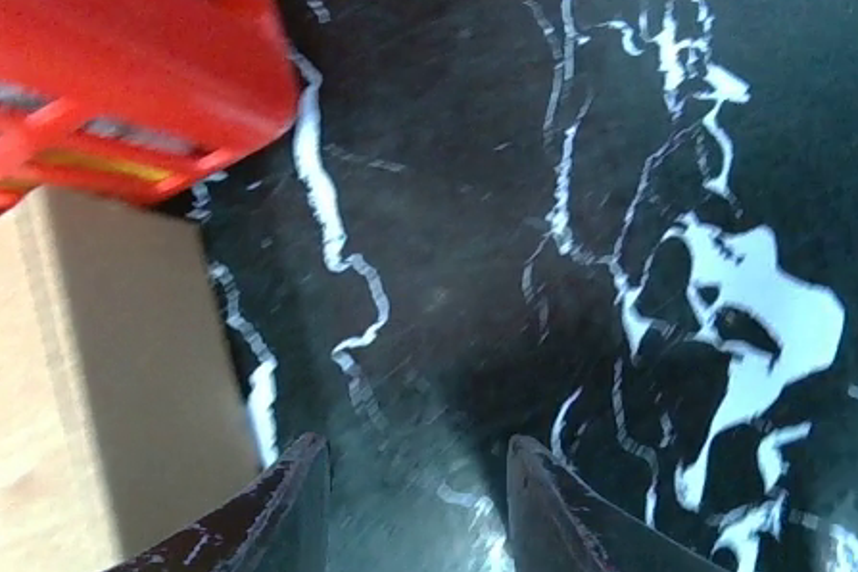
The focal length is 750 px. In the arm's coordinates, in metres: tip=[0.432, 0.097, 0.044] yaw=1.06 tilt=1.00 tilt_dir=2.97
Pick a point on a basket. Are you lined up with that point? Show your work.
Basket: pixel (6, 47)
Going straight down, the gripper lands at: (477, 452)
Offset right in the picture ≈ -0.032 m
Offset up in the picture ≈ 0.063 m
Picture right, in the arm's axes = (cos(yaw), sin(yaw)) = (cos(1.06), sin(1.06)) = (0.489, 0.872)
Picture up, in the arm's axes = (-sin(yaw), cos(yaw)) = (-0.872, 0.489)
Move = offset right × picture right + offset up × picture up = -0.032 × (0.489, 0.872) + 0.063 × (-0.872, 0.489) = (-0.071, 0.003) m
Goal = tip + move = (0.432, 0.097) + (-0.071, 0.003) = (0.361, 0.100) m
Length of the move = √((-0.071)² + 0.003²) = 0.071 m
Lined up (within 0.02 m)? 0.071 ≥ 0.02, so no
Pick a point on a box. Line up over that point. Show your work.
Box: pixel (27, 413)
Going straight down, the gripper lands at: (477, 452)
Offset right in the picture ≈ -0.082 m
Offset up in the picture ≈ 0.009 m
Picture right, in the arm's axes = (cos(yaw), sin(yaw)) = (cos(1.06), sin(1.06)) = (0.489, 0.872)
Picture up, in the arm's axes = (-sin(yaw), cos(yaw)) = (-0.872, 0.489)
Move = offset right × picture right + offset up × picture up = -0.082 × (0.489, 0.872) + 0.009 × (-0.872, 0.489) = (-0.048, -0.067) m
Goal = tip + move = (0.432, 0.097) + (-0.048, -0.067) = (0.384, 0.030) m
Length of the move = √((-0.048)² + (-0.067)²) = 0.082 m
Already lined up (within 0.02 m)? 0.082 ≥ 0.02, so no
